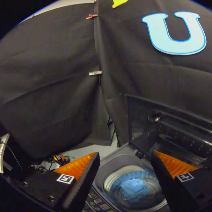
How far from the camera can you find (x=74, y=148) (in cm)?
103.8

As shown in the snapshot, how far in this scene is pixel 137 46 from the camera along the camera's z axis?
1.596 ft

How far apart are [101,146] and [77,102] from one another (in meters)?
0.576

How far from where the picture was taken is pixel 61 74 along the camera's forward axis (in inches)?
27.32

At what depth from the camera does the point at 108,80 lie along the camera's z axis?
0.795 meters

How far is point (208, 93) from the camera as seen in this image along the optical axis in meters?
0.265

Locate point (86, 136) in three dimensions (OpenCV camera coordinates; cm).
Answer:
(-20.5, 34.2, 100.0)

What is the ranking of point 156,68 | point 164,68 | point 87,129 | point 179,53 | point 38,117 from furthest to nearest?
point 87,129, point 38,117, point 156,68, point 164,68, point 179,53

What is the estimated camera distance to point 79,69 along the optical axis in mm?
738

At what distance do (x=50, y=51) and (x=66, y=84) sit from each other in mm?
339

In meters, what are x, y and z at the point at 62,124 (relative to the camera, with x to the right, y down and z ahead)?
(-0.376, 0.170, 0.836)

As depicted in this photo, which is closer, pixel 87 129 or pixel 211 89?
pixel 211 89

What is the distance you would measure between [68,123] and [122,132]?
492 mm

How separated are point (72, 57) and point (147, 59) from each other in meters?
0.532

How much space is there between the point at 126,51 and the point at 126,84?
26.0 cm

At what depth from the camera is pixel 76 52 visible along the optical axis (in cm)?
67.9

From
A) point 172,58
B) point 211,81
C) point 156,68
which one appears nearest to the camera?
point 211,81

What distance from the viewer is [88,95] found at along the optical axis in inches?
33.22

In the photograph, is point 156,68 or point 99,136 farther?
point 99,136

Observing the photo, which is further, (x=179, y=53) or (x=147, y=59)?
(x=147, y=59)

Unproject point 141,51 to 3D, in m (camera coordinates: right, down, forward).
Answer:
(0.175, -0.349, 0.481)

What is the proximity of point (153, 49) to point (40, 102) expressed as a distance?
0.826 meters

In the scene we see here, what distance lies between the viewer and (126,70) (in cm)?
64.1
